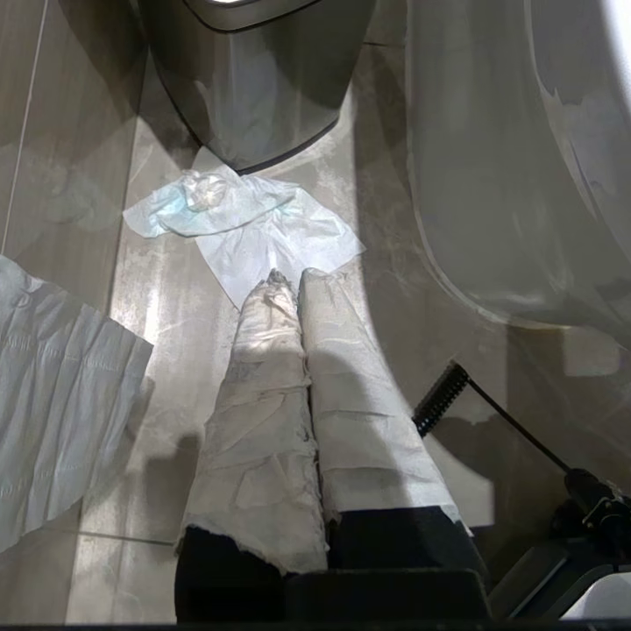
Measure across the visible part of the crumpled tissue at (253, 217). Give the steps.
True size ~ 13.5 cm
Opposite edges: (212, 273), (280, 181)
Apparent size = sqrt((280 - 212)**2 + (273 - 181)**2) = 114 px
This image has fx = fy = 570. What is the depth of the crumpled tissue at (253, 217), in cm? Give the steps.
Depth = focal length * true size / apparent size = 570 * 13.5 / 114 = 67.5 cm
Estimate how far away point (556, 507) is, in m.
0.630
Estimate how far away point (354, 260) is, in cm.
66.4
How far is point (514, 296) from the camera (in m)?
0.591
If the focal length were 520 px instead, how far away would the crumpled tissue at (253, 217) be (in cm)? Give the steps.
Depth = focal length * true size / apparent size = 520 * 13.5 / 114 = 61.6 cm
